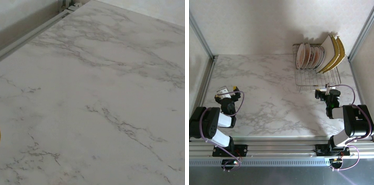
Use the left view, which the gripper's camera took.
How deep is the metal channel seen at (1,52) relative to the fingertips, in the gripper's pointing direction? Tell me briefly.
The metal channel seen at (1,52) is 0.211 meters ahead.
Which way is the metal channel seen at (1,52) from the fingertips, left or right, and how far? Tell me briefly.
Something like 0.156 meters to the left.
